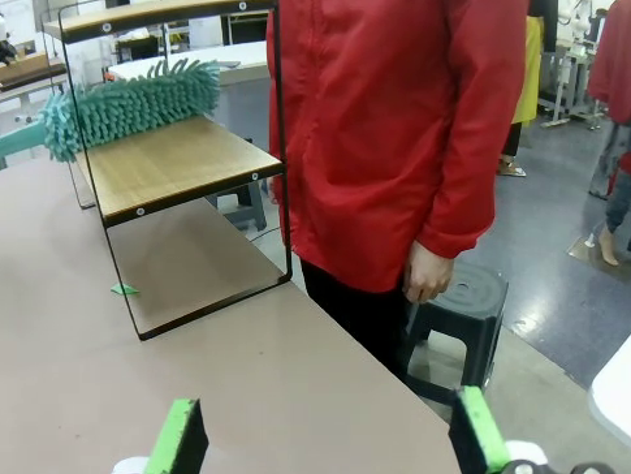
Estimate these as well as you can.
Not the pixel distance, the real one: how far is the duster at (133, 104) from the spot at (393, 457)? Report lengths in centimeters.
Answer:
Roughly 54.4 cm.
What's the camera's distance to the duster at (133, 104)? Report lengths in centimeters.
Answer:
Roughly 60.1 cm.
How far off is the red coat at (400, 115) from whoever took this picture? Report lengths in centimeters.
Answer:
Roughly 61.4 cm.
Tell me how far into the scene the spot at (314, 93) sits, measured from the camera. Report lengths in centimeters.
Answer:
Roughly 69.7 cm.
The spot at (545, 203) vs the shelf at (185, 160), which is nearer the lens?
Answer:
The shelf at (185, 160).
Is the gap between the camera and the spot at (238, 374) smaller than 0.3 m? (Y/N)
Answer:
N.
